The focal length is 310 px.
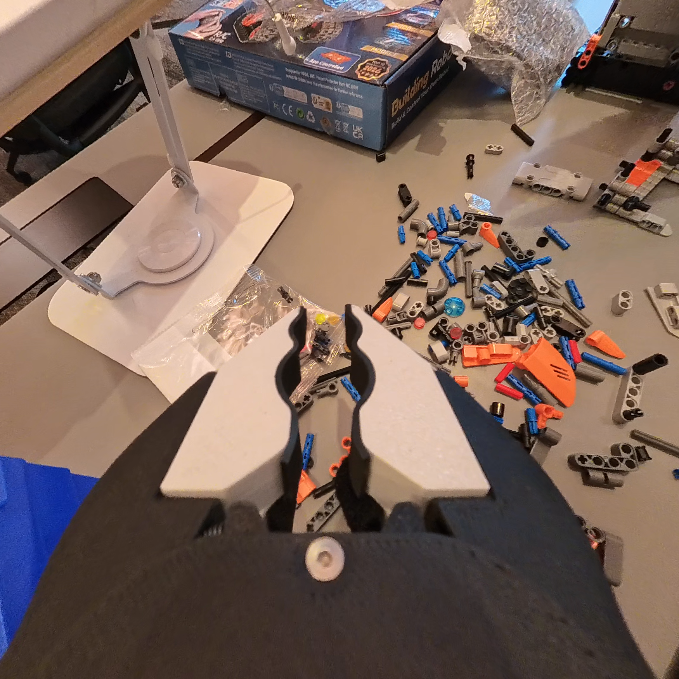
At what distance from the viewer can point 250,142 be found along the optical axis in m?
0.359

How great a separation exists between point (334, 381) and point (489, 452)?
15.7cm

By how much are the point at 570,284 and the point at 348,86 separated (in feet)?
0.841

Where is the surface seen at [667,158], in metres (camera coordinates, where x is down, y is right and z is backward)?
(-0.145, 0.262, -0.263)

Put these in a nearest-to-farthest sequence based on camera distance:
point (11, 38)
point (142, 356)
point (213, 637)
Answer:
1. point (213, 637)
2. point (11, 38)
3. point (142, 356)

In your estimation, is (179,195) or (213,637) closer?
(213,637)

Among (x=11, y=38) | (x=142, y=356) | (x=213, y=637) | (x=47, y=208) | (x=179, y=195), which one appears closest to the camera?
(x=213, y=637)

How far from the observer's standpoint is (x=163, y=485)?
6.2cm

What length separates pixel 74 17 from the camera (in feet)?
0.467

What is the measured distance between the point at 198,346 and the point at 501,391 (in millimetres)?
218

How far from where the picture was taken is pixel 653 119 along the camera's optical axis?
0.297m

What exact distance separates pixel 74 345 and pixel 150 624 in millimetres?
311

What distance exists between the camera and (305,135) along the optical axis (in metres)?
0.352

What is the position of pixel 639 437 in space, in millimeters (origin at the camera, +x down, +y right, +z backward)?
(57, 175, -190)

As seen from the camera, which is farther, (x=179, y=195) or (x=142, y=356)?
(x=179, y=195)

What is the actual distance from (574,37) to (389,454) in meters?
0.438

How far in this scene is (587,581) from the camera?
51mm

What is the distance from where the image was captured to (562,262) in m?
0.248

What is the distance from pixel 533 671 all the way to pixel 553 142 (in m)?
0.386

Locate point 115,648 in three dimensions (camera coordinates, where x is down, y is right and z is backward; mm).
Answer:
(40, -29, -39)

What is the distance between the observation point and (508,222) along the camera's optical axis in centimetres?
27.0

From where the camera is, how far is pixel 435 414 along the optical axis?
0.264 feet
